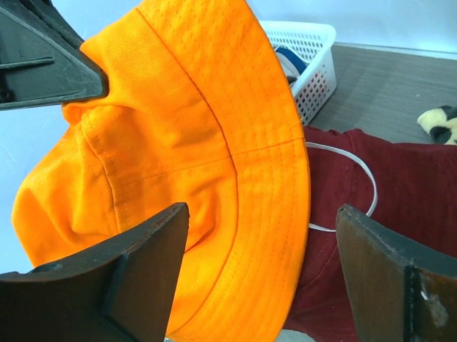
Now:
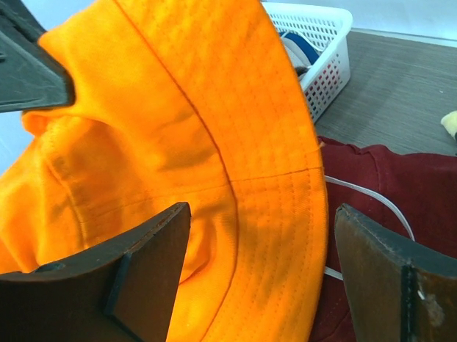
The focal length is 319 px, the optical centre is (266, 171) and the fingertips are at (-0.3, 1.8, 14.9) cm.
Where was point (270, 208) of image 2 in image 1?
[263, 176]
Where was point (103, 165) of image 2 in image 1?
[128, 144]
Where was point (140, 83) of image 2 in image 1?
[160, 76]
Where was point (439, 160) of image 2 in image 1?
[408, 144]
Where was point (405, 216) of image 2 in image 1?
[375, 180]
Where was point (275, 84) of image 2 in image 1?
[265, 73]
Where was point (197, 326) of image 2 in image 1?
[205, 281]
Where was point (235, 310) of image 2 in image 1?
[237, 265]
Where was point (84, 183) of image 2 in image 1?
[114, 157]
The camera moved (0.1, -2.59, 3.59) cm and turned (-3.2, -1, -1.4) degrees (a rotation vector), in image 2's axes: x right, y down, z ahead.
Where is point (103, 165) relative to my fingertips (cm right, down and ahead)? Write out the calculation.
In image 1: (128, 144)
Lens distortion: small
With the camera's turn undone = (128, 144) rotated by (3.2, 1, 1.4) degrees = (135, 123)
Parallax in y = 123 − 165 = -42 px
Pixels from centre = 123 − 171 = -48 px
Depth = (focal length × move down − pixels from centre × move ahead) ÷ parallax = (319 × (-2.59) − (-48) × 3.59) ÷ (-42) = (-826.21 − (-172.32)) ÷ (-42) = -653.89 ÷ (-42) = 15.6 cm
Right of the camera = (x − centre x) × depth ÷ focal length = (103 − 266) × 15.6 ÷ 319 = -8.0 cm
Down from the camera = (y − centre y) × depth ÷ focal length = (165 − 171) × 15.6 ÷ 319 = -0.3 cm
From the fingertips = (right, down, depth) − fingertips = (-8.0, -0.3, 15.6) − (-0.3, 1.8, 14.9) = (-7.7, -2.1, 0.7) cm
Between the fingers? no
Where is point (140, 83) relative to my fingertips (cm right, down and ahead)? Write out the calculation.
In image 1: (160, 76)
Lens distortion: small
With the camera's turn undone = (160, 76) rotated by (3.2, 1, 1.4) degrees = (167, 54)
Parallax in y = 54 − 83 = -29 px
Pixels from centre = 54 − 171 = -117 px
Depth = (focal length × move down − pixels from centre × move ahead) ÷ parallax = (319 × (-2.59) − (-117) × 3.59) ÷ (-29) = (-826.21 − (-420.03)) ÷ (-29) = -406.18 ÷ (-29) = 14.0 cm
Right of the camera = (x − centre x) × depth ÷ focal length = (140 − 266) × 14.0 ÷ 319 = -5.5 cm
Down from the camera = (y − centre y) × depth ÷ focal length = (83 − 171) × 14.0 ÷ 319 = -3.9 cm
From the fingertips = (right, down, depth) − fingertips = (-5.5, -3.9, 14.0) − (-0.3, 1.8, 14.9) = (-5.2, -5.7, -0.9) cm
Between the fingers? no
